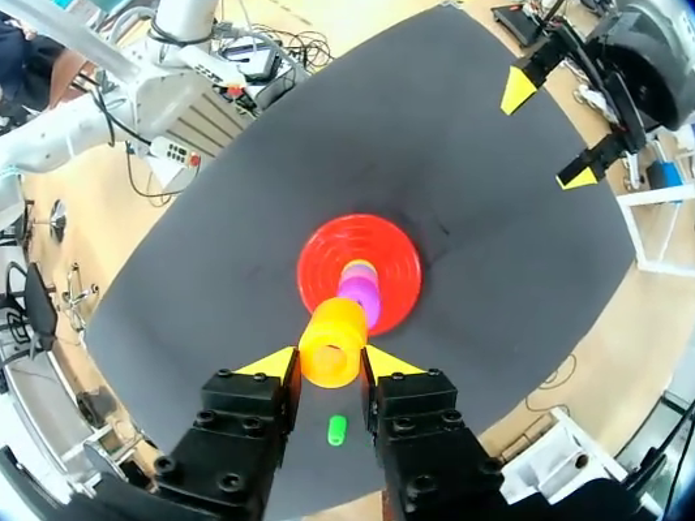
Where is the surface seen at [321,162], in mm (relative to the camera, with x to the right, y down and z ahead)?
(-37, -143, 382)

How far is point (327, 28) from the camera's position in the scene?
3.445 ft

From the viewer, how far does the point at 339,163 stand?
38.0cm

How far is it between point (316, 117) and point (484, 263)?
333 millimetres

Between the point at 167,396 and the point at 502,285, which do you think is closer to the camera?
the point at 502,285

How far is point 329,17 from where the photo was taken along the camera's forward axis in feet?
3.41

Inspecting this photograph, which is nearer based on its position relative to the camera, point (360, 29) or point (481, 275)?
point (481, 275)

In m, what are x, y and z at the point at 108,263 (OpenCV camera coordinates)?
(-1.598, 0.040, 1.339)

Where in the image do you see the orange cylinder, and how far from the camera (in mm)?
(333, 343), 109 mm

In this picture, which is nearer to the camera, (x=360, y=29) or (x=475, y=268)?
(x=475, y=268)

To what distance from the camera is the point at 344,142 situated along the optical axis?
0.38m

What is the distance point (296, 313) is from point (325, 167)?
21.9cm

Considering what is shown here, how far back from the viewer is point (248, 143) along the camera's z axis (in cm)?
38.9

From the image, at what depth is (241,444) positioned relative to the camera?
58 mm

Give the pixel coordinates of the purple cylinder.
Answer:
[363, 295]

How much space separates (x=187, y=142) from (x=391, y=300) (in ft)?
1.90

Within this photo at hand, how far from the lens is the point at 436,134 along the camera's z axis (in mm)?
363

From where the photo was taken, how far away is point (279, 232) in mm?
397

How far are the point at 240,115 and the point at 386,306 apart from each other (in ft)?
2.11
